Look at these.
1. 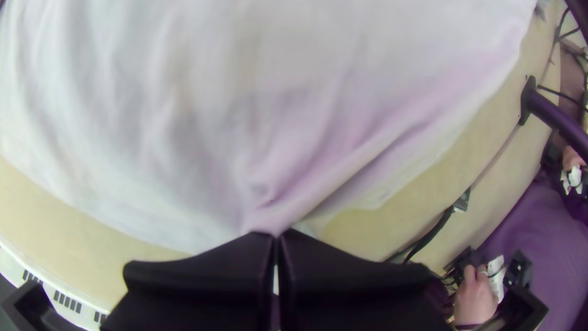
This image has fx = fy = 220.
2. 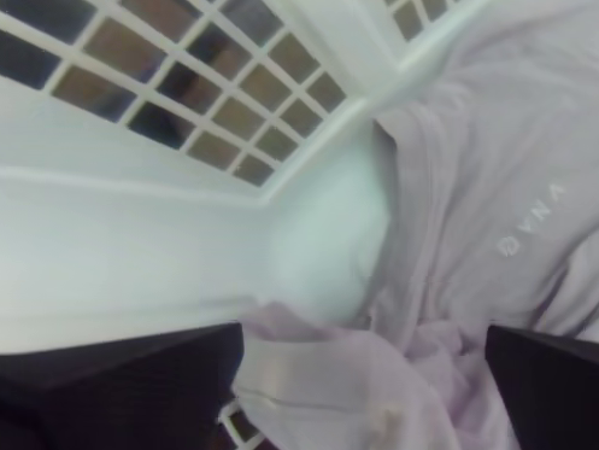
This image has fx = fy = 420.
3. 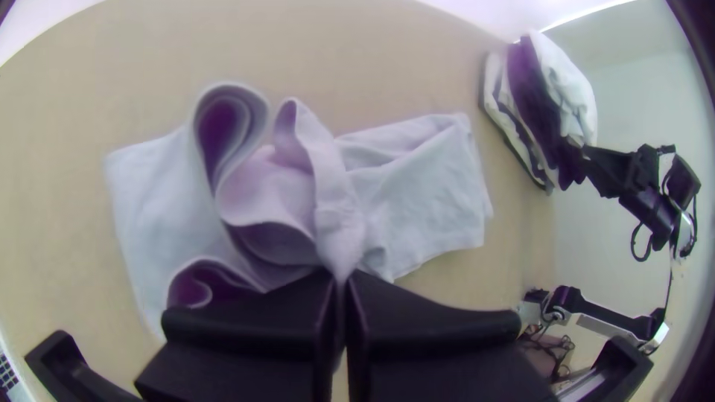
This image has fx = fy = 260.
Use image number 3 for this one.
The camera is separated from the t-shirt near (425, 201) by 27.6 cm.
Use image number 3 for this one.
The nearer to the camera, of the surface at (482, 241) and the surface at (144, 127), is the surface at (144, 127).
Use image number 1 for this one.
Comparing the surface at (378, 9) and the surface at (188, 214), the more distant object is the surface at (188, 214).
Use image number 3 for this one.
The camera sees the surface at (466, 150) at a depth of 28.6 cm.
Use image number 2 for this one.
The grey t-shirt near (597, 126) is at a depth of 21.0 cm.
